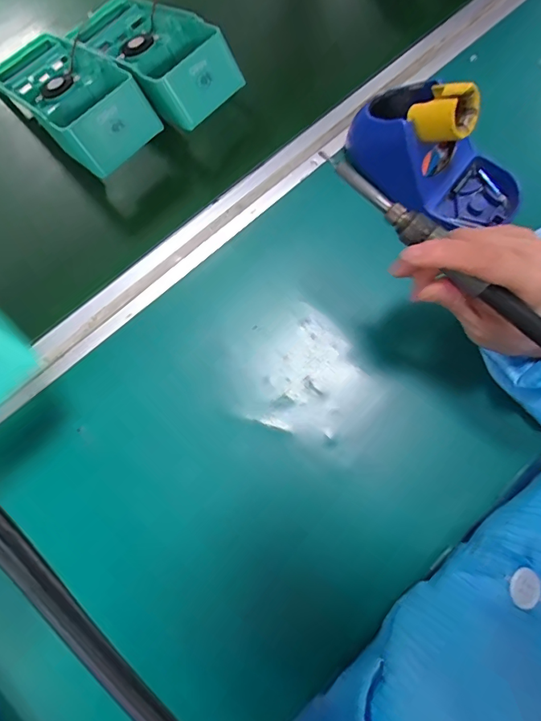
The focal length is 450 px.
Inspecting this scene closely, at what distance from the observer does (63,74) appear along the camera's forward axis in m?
0.426

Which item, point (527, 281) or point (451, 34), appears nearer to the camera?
point (527, 281)

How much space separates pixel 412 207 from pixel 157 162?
24.1 cm

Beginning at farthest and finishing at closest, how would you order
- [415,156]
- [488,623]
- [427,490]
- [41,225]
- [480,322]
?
[427,490] → [41,225] → [415,156] → [480,322] → [488,623]

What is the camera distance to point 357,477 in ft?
1.689

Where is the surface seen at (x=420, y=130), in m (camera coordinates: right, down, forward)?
(0.117, -0.178, 0.346)

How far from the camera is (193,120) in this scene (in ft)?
1.334

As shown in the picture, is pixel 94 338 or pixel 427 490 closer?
pixel 94 338

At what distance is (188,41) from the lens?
0.422 meters

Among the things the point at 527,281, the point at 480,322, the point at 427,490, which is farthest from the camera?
the point at 427,490

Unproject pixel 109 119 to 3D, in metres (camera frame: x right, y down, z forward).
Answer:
(-0.137, -0.205, 0.379)

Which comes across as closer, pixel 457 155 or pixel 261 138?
pixel 457 155

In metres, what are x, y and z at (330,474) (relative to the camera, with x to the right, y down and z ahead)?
(0.071, 0.135, 0.527)

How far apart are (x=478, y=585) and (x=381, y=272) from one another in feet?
0.820

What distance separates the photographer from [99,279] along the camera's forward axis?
0.396 metres

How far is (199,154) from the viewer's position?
42.4 centimetres

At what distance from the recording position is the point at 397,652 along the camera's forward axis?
0.236 meters

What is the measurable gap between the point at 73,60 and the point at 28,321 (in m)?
0.264

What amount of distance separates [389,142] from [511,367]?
20.0cm

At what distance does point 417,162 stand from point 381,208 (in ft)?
0.380

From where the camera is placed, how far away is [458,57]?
1.533 ft

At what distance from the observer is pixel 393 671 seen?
0.227m

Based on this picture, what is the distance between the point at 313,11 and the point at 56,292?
1.696 feet
